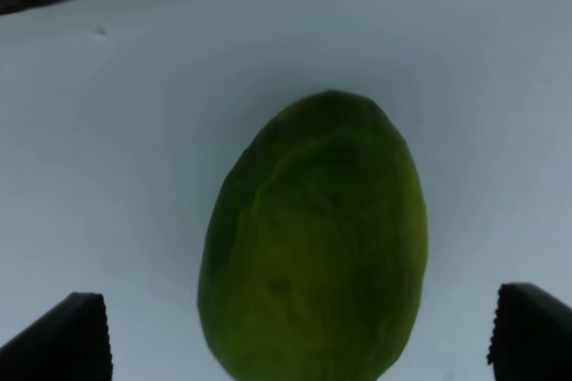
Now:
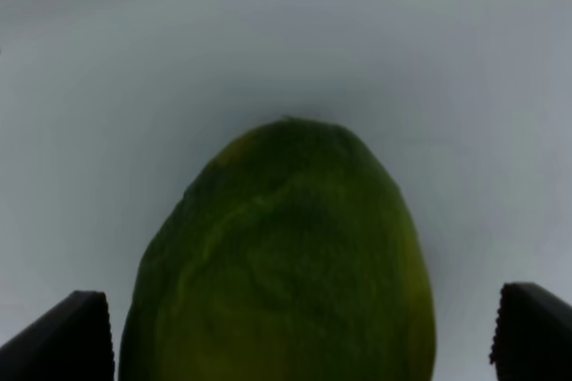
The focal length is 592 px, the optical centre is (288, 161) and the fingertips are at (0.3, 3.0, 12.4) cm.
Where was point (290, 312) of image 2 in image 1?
[329, 217]
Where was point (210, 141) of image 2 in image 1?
[264, 109]
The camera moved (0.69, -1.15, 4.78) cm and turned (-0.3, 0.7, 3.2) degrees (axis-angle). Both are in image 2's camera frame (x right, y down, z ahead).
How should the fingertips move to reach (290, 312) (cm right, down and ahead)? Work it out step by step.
In image 1: (329, 217)
Lens distortion: small
With the camera's turn undone = (329, 217) rotated by (0.3, -0.7, -3.2) degrees = (325, 212)
Shift in y = 212 - 312 = -100 px
Pixels from centre = 212 - 161 = 51 px
Depth = (focal length · move down - pixels from centre · move ahead) / shift = (592 · (-1.15) - 51 · 4.78) / (-100) = (-680.8 - 243.78) / (-100) = -924.58 / (-100) = 9.2 cm
Right of the camera = (x - centre x) · depth / focal length = (290 - 288) · 9.2 / 592 = 0.0 cm
Down from the camera = (y - centre y) · depth / focal length = (312 - 161) · 9.2 / 592 = 2.3 cm
Offset = (right, down, depth) - fingertips = (0.0, 2.3, 9.2) - (0.3, 3.0, 12.4) = (-0.3, -0.7, -3.2) cm
Between the fingers? no
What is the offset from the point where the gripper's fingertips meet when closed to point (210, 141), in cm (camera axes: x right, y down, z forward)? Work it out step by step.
In image 1: (264, 109)
Lens distortion: small
With the camera's turn undone = (264, 109) rotated by (0.3, -0.7, -3.2) degrees = (254, 107)
Shift in x = 254 - 210 = 44 px
Pixels from centre = 254 - 288 = -34 px
Depth = (focal length · move right - pixels from centre · move ahead) / shift = (592 · 0.69 - (-34) · 4.78) / 44 = (408.48 - (-162.52)) / 44 = 571 / 44 = 13.0 cm
Right of the camera = (x - centre x) · depth / focal length = (210 - 288) · 13.0 / 592 = -1.7 cm
Down from the camera = (y - centre y) · depth / focal length = (141 - 161) · 13.0 / 592 = -0.4 cm
Offset = (right, down, depth) - fingertips = (-1.7, -0.4, 13.0) - (0.3, 3.0, 12.4) = (-2.0, -3.4, 0.6) cm
Between the fingers? no
